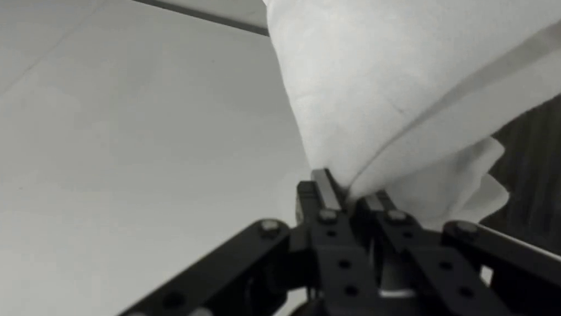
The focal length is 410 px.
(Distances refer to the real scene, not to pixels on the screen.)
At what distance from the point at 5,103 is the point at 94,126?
26.9cm

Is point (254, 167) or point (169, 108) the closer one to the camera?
point (254, 167)

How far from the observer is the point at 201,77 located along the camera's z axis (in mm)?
847

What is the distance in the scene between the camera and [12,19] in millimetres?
1131

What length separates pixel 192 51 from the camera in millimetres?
909

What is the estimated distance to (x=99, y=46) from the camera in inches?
38.44

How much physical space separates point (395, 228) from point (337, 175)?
0.037 meters

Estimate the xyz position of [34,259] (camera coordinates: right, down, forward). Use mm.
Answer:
(-391, 162, 628)

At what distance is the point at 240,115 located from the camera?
0.765m

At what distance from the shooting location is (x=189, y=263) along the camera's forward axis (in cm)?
59.2

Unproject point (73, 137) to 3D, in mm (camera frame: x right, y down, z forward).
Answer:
(-415, -41, 791)

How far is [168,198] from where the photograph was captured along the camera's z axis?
67.0 cm

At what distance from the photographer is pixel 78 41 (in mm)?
1004

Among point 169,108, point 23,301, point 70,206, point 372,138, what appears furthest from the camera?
point 169,108

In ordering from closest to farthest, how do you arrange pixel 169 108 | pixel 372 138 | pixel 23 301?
pixel 372 138 → pixel 23 301 → pixel 169 108

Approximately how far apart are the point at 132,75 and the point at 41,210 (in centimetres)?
35.0

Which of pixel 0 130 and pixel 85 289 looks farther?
pixel 0 130

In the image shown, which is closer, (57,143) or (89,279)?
(89,279)

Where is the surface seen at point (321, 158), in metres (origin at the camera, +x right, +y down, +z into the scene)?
(0.016, 0.000, 0.162)

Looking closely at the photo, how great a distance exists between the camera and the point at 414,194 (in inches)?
6.51

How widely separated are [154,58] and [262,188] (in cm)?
45.3

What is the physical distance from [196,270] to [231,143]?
0.632m

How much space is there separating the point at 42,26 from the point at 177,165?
70.6 cm
